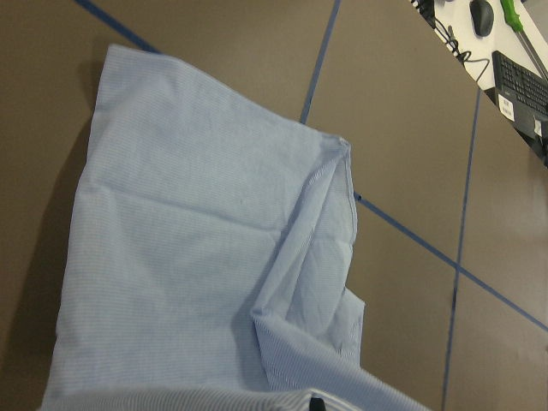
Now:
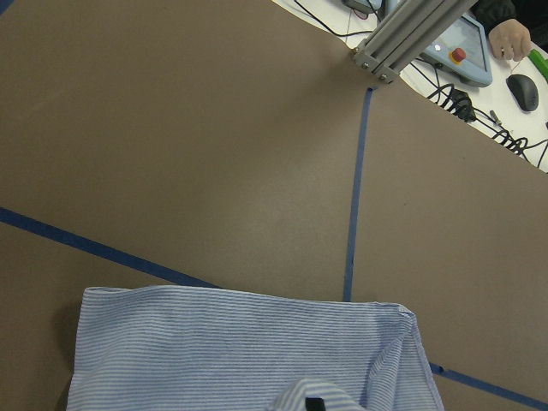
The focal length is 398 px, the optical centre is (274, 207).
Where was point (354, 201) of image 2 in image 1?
[321, 54]
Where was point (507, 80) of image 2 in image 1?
[471, 3]
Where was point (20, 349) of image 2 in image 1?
[55, 79]
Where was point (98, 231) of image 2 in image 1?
[117, 8]
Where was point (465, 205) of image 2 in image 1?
[406, 86]
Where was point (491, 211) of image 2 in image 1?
[425, 98]
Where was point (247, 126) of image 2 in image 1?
out of view
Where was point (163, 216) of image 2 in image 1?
[169, 13]
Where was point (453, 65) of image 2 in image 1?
out of view
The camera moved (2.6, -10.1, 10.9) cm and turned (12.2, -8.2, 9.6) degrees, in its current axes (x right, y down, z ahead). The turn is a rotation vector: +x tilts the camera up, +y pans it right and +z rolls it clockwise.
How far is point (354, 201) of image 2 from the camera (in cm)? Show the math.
In image 1: (321, 54)
Lens distortion: small
Corrected for the turn = (321, 54) rotated by (-12.2, 8.2, -9.6) degrees = (357, 133)
Disparity in y = 133 − 201 = -68 px
Pixels from centre = 133 − 207 = -74 px
Depth = (focal length × move down − pixels from centre × move ahead) ÷ disparity = (398 × (-10.1) − (-74) × 10.9) ÷ (-68) = (-4019.8 − (-806.6)) ÷ (-68) = -3213.2 ÷ (-68) = 47.3 cm
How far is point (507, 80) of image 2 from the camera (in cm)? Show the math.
In image 1: (471, 3)
Lens distortion: small
Corrected for the turn = (471, 3) rotated by (-12.2, 8.2, -9.6) degrees = (494, 57)
Disparity in y = 57 − 80 = -23 px
Pixels from centre = 57 − 207 = -150 px
Depth = (focal length × move down − pixels from centre × move ahead) ÷ disparity = (398 × (-10.1) − (-150) × 10.9) ÷ (-23) = (-4019.8 − (-1635)) ÷ (-23) = -2384.8 ÷ (-23) = 103.7 cm
